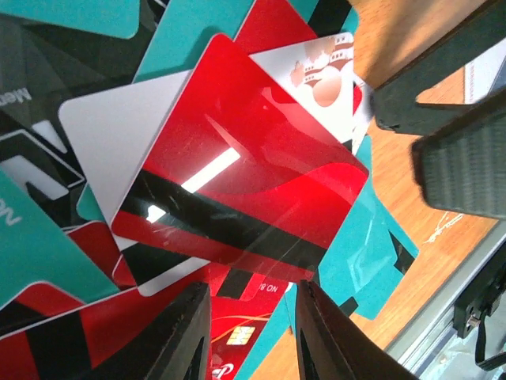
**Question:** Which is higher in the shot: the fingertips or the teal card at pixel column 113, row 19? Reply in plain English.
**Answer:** The teal card at pixel column 113, row 19 is higher in the shot.

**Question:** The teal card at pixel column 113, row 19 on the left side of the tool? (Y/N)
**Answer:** Y

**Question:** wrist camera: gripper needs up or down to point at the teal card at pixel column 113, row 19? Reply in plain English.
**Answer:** For the fingers to point right at the teal card at pixel column 113, row 19, the wrist-cam view says move up.

